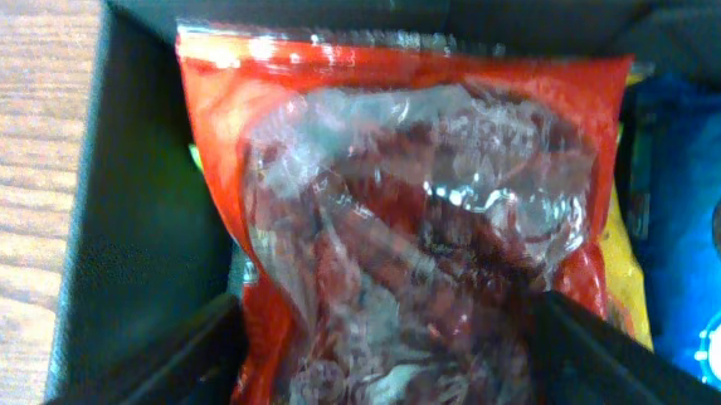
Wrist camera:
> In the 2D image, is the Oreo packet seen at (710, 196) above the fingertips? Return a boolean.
True
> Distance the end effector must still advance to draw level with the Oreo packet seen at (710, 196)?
2.6 cm
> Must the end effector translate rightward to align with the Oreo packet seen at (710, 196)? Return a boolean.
True
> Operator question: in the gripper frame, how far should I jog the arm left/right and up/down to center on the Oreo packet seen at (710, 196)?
8.7 cm to the right and 2.1 cm up
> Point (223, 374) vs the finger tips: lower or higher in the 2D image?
Lower
